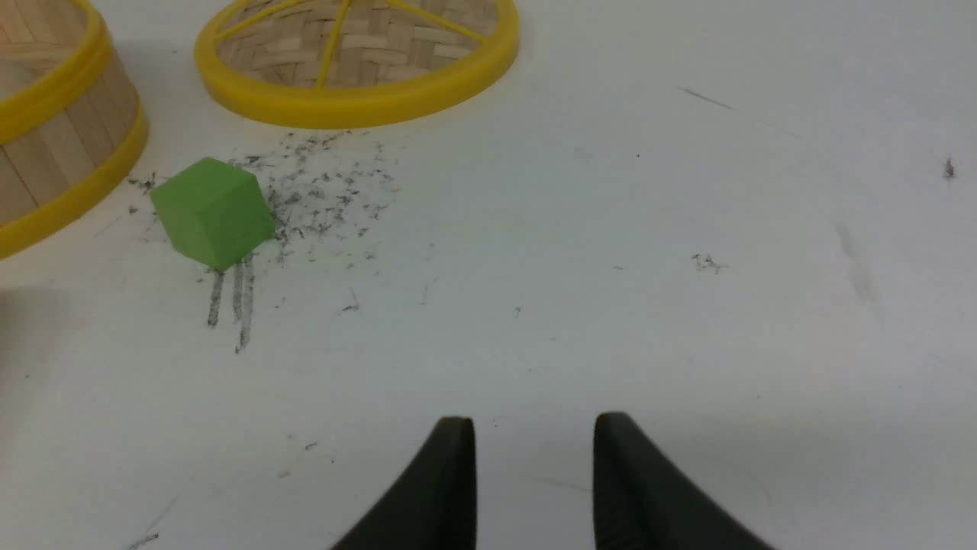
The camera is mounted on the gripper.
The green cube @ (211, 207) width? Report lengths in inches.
1.9
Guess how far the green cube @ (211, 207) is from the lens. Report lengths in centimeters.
31.1
